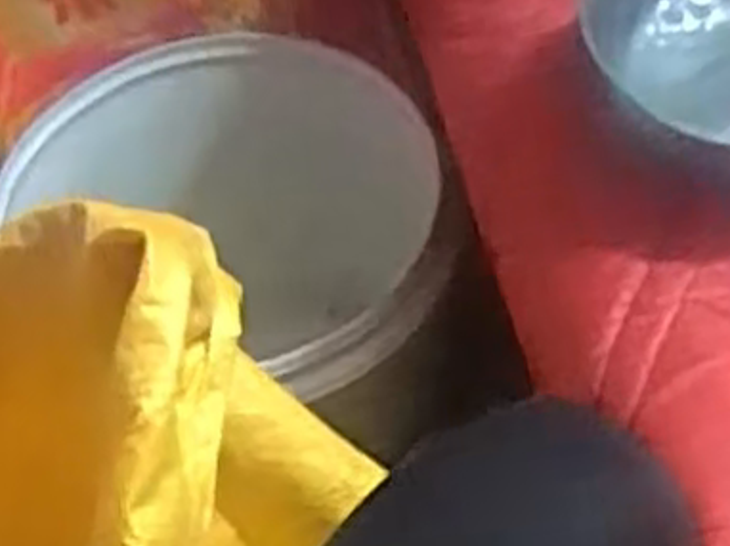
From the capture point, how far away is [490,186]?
62.1 centimetres

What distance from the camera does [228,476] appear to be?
1.916ft

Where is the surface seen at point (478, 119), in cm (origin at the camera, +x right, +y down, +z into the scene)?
(5.4, -7.2, 63.1)

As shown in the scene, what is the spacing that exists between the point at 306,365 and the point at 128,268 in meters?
0.231

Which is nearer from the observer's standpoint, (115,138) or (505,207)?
(505,207)

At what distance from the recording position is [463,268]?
2.218 feet

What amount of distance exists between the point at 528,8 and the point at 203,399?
0.781 ft

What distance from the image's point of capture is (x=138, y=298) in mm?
490

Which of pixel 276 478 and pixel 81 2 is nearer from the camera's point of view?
pixel 276 478

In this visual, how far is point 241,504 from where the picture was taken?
0.593 metres

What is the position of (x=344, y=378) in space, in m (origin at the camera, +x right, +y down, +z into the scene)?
(-0.010, 0.058, 0.726)

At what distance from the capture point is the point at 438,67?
64.5 cm

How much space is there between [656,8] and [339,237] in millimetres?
437

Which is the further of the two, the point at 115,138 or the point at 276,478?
the point at 115,138

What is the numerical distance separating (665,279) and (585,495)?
0.351 feet

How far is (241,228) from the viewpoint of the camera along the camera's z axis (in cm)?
96.9

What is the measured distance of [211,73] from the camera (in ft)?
2.947

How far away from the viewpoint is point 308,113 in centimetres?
91.4

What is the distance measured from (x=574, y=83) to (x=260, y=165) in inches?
15.61

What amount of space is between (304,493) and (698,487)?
20.6 centimetres

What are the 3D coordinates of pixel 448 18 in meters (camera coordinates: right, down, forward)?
(0.040, -0.120, 0.636)
